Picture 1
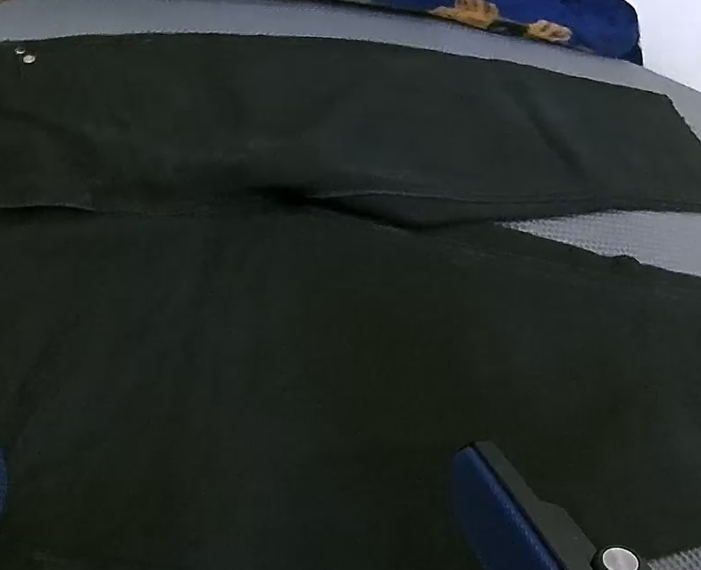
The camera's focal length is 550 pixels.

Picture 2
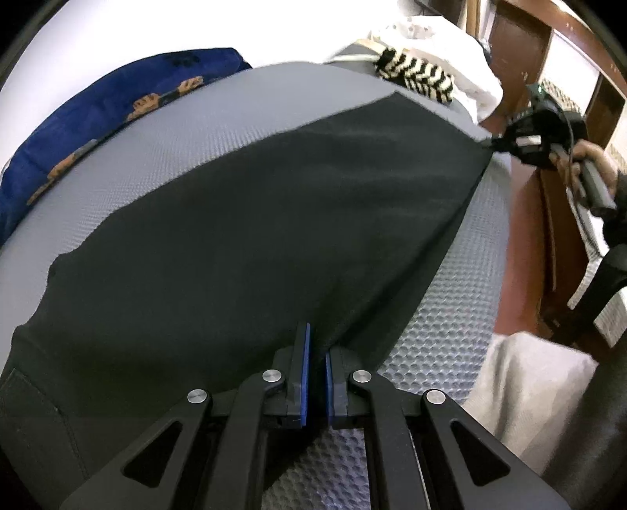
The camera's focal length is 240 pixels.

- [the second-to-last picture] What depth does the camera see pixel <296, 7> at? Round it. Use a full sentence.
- From where the picture was taken, pixel <296, 7> is about 47 centimetres away.
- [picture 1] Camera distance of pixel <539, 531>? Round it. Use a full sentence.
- From the look of it, pixel <539, 531> is 8 centimetres from the camera.
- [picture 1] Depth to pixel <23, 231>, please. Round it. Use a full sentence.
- Measured from the camera, pixel <23, 231> is 24 centimetres away.
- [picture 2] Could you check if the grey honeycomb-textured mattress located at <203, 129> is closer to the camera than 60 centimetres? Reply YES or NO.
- YES
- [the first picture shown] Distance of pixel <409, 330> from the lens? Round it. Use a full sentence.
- The distance between the lens and pixel <409, 330> is 27 centimetres.
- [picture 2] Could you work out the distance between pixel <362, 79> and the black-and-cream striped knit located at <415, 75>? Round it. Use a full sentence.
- The distance of pixel <362, 79> from the black-and-cream striped knit located at <415, 75> is about 28 centimetres.
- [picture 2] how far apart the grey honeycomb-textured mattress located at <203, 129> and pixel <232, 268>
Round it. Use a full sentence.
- The straight-line distance between the grey honeycomb-textured mattress located at <203, 129> and pixel <232, 268> is 23 centimetres.
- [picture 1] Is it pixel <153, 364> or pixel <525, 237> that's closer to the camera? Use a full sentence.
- From the camera's viewpoint, the closer of pixel <153, 364> and pixel <525, 237> is pixel <153, 364>.
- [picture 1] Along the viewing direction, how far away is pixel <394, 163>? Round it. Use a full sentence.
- The photo places pixel <394, 163> at a depth of 34 centimetres.
